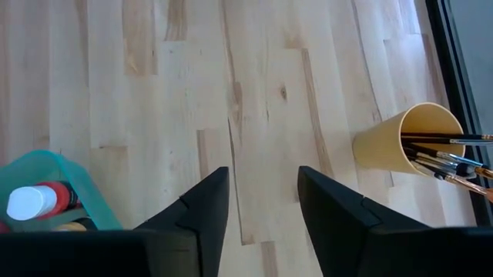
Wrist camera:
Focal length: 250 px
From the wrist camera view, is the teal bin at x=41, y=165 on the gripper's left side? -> Yes.
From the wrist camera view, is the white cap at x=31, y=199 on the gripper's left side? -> Yes.
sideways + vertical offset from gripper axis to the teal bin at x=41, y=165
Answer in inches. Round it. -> 9in to the left and 3in down.
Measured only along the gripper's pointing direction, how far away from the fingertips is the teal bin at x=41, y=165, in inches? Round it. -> 6in.
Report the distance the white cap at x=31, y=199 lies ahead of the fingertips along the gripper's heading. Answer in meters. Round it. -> 0.08m.
